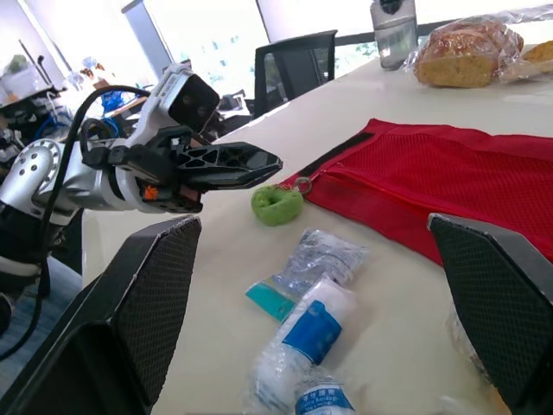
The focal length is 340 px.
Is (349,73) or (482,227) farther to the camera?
(349,73)

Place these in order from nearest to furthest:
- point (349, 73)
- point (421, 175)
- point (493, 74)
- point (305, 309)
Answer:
1. point (305, 309)
2. point (421, 175)
3. point (493, 74)
4. point (349, 73)

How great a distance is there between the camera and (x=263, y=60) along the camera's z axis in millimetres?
1216

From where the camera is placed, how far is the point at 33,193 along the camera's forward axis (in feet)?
0.95

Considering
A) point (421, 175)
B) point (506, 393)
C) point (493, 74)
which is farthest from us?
point (493, 74)

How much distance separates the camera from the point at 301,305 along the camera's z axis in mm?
253

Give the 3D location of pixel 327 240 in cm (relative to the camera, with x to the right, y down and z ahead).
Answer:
(4.8, 3.2, 32.9)

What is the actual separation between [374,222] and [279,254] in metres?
0.10

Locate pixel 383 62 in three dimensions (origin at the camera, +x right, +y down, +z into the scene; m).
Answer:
(0.229, -0.316, 0.724)

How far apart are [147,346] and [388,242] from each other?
0.27 metres

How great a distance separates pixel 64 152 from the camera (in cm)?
28.2

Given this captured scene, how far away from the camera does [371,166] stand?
0.41 metres

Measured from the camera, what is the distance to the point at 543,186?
0.28m

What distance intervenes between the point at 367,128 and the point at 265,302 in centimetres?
32.8

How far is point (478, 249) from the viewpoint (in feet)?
0.25

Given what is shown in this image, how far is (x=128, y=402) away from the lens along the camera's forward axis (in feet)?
0.21

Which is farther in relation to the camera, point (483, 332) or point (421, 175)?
point (421, 175)

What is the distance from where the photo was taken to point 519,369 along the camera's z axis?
0.209 ft

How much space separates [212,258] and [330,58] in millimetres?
760

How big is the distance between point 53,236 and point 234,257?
17.4 cm

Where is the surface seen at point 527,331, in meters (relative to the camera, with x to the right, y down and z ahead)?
(0.047, 0.023, 0.062)

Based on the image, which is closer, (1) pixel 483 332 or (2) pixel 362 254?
(1) pixel 483 332

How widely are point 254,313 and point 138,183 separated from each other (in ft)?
0.47
